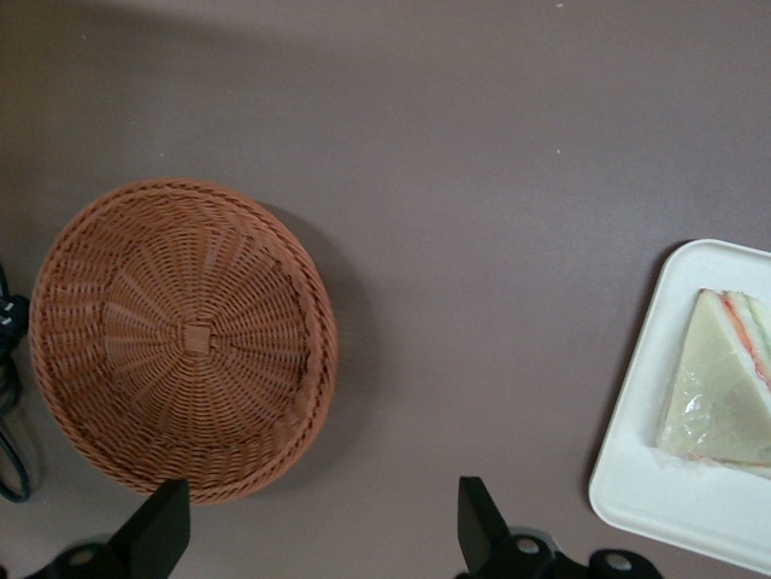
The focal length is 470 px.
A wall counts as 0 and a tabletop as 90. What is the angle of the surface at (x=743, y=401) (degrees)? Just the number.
61
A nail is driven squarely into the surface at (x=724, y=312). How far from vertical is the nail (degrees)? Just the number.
7
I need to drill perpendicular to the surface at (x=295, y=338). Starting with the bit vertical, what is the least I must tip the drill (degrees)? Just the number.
14
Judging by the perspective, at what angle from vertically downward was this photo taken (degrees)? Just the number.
10
